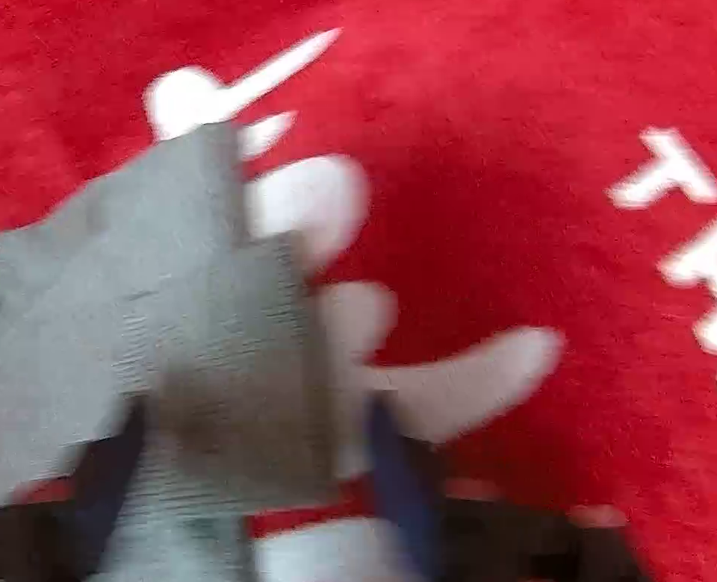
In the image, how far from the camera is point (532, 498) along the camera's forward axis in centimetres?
10.7

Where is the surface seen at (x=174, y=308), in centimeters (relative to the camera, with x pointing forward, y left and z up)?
(17.1, 7.2, -0.7)

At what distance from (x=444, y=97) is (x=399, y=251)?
6.8cm

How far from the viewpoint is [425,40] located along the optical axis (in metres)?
0.185

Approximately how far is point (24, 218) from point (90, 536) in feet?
0.893

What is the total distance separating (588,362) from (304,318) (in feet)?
0.297

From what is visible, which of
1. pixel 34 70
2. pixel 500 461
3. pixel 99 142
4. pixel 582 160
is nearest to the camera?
pixel 500 461

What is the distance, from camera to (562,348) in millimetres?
119

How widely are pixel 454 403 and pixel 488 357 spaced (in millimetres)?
16

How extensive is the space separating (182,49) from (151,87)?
0.029m

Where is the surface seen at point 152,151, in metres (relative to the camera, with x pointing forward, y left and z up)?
(0.218, 0.106, 0.075)

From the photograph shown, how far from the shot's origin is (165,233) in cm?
18.9

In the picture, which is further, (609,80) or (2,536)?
(609,80)

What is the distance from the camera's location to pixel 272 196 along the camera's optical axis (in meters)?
0.184

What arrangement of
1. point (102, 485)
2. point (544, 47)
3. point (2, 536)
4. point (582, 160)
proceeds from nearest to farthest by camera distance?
point (2, 536) < point (102, 485) < point (582, 160) < point (544, 47)

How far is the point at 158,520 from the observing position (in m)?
0.138

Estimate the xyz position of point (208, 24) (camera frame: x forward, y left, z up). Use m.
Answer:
(0.209, 0.074, 0.144)

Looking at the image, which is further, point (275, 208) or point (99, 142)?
point (99, 142)

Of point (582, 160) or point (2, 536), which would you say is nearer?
point (2, 536)

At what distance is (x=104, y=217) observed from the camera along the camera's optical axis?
0.697ft

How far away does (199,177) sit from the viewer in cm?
19.4

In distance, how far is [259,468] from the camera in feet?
0.440

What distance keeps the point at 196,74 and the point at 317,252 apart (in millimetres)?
147
